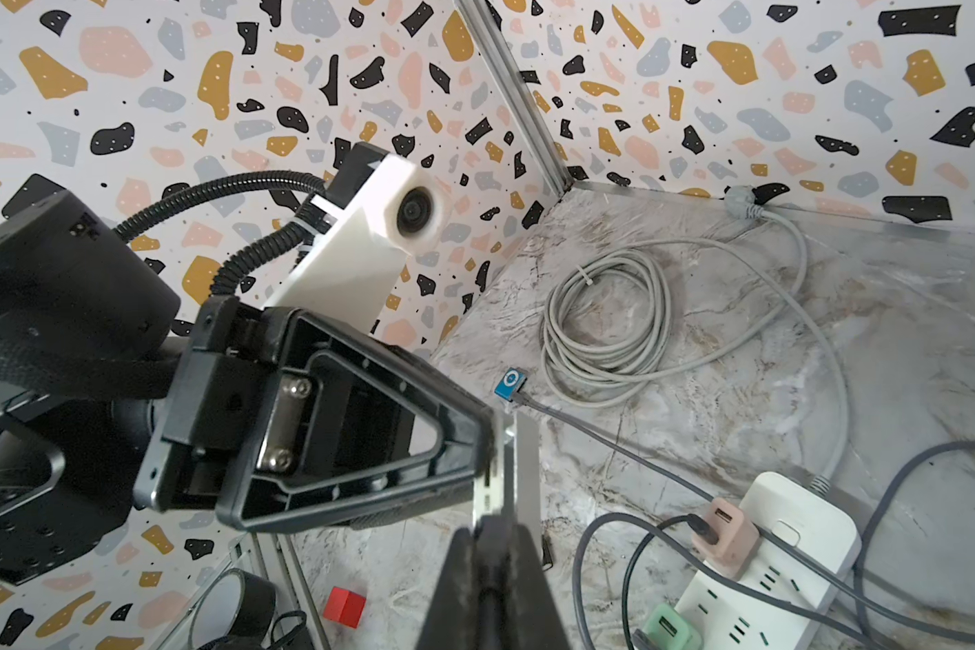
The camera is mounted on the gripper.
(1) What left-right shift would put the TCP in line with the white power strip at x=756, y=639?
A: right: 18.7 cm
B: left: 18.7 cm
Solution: A: right: 18.7 cm
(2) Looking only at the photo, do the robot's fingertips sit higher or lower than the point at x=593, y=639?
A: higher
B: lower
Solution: A: higher
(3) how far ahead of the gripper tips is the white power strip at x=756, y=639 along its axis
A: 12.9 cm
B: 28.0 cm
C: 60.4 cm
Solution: A: 12.9 cm
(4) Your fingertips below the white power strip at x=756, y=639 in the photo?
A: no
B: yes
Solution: A: no
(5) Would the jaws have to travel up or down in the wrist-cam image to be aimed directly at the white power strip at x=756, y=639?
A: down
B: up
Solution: A: down
